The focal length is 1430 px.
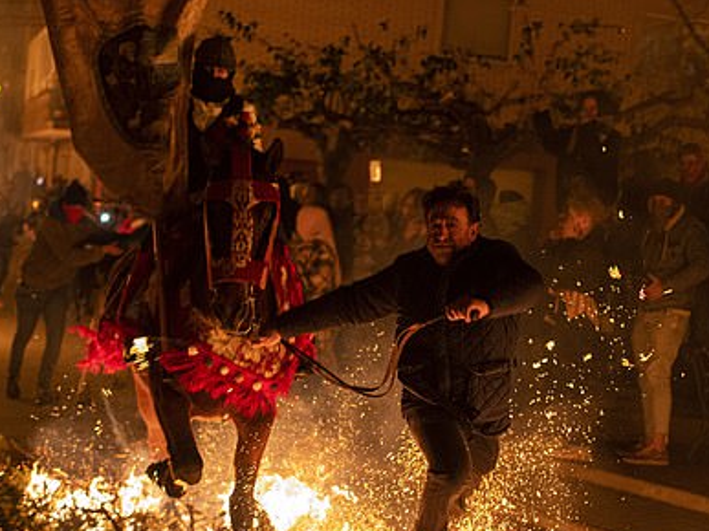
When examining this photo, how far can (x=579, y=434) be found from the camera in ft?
37.3

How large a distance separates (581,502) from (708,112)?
9233 millimetres

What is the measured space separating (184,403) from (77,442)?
3.61 meters

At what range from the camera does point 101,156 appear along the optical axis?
7.17 metres

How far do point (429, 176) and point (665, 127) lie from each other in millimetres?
9330

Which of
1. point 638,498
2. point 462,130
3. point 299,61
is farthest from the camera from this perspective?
point 299,61

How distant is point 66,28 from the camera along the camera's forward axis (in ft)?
23.6

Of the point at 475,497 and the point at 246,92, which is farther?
the point at 246,92

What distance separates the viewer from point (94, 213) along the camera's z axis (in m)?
13.8

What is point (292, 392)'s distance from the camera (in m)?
10.9

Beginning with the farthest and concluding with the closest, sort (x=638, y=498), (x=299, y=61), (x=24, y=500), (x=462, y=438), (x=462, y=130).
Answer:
(x=299, y=61) > (x=462, y=130) > (x=638, y=498) > (x=24, y=500) > (x=462, y=438)

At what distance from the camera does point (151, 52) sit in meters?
7.14

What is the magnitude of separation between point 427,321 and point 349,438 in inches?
140

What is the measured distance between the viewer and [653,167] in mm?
17403

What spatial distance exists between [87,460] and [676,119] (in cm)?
954

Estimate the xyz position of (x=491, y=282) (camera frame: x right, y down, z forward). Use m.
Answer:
(0.63, 0.08, 6.57)

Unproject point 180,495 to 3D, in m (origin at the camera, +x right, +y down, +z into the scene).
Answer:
(-0.87, 1.15, 7.12)

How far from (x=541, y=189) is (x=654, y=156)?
8.91m

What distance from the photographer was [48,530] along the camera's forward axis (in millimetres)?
7905

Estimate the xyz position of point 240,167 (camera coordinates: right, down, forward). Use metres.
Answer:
(-0.54, -0.46, 6.81)

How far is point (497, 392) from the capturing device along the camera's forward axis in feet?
22.3

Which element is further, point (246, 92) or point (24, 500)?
point (246, 92)

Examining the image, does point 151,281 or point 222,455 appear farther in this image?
point 222,455
